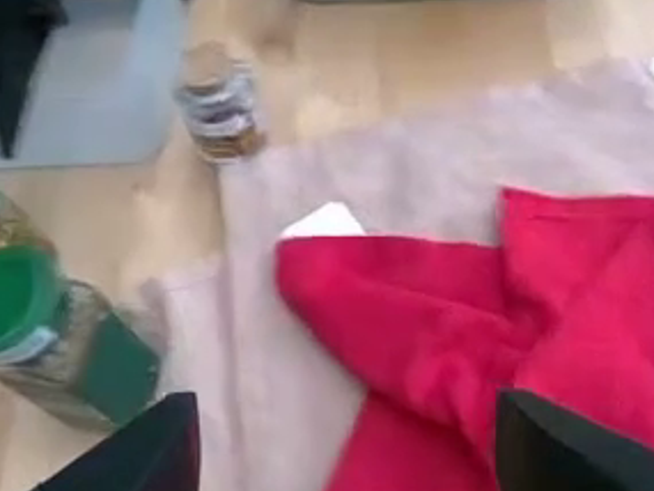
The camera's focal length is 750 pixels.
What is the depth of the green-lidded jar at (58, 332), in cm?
29.1
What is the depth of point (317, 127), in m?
0.418
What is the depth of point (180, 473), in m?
0.087
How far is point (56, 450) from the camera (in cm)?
36.2
